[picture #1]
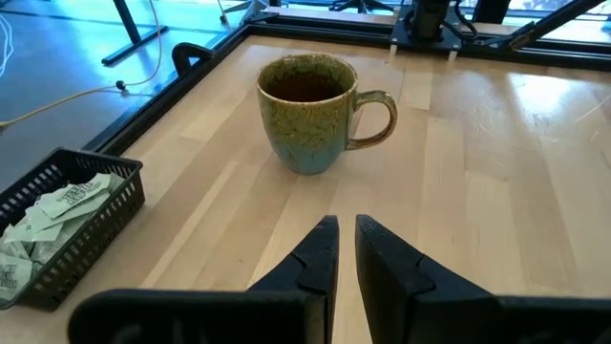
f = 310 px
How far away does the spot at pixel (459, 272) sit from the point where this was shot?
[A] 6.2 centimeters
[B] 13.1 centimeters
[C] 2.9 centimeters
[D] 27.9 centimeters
D

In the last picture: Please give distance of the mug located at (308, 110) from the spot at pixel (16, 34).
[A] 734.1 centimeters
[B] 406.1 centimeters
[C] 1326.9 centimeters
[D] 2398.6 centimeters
B

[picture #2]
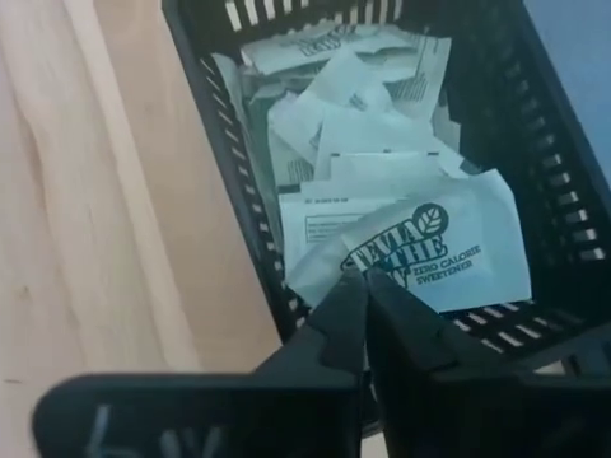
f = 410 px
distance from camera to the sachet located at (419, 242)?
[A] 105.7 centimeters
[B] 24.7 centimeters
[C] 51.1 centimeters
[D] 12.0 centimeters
D

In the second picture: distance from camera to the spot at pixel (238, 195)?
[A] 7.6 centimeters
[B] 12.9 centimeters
B

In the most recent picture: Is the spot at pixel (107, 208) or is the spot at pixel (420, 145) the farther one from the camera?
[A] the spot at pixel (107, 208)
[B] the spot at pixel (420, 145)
A

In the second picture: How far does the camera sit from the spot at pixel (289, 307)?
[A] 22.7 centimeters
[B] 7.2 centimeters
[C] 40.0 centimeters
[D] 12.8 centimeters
D

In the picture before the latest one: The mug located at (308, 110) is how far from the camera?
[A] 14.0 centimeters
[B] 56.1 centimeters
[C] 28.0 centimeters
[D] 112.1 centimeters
C

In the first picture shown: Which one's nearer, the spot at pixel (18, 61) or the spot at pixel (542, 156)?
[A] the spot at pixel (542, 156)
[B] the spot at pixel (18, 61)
A

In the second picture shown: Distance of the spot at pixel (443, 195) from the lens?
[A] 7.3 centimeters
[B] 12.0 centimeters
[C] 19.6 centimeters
B

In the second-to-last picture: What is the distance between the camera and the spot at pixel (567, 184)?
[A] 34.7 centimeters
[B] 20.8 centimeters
A

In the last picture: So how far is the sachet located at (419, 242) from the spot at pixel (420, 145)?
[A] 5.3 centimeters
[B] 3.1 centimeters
B

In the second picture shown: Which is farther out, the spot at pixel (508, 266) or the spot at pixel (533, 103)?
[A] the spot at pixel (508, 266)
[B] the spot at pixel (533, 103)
B

